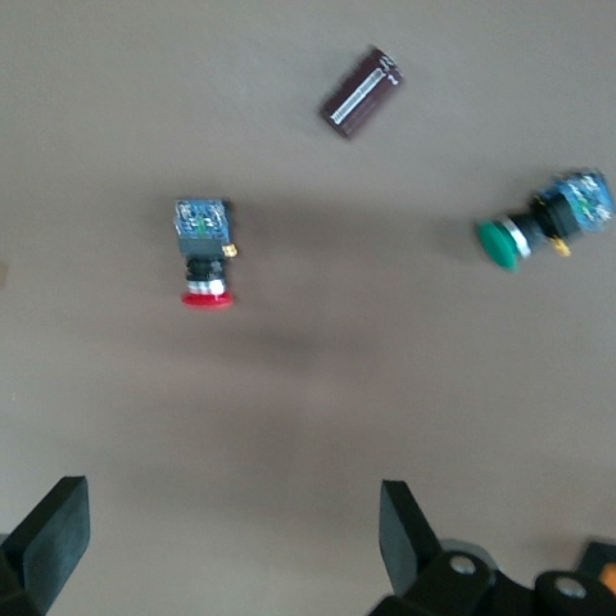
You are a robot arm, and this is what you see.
Image up/down needed from the gripper axis for the red cap seen at (195, 300) - Up
the red cap seen at (195, 300) forward offset from fingertips along the gripper's pointing direction - 0.208 m
sideways move to the red cap seen at (195, 300) - 0.043 m to the left
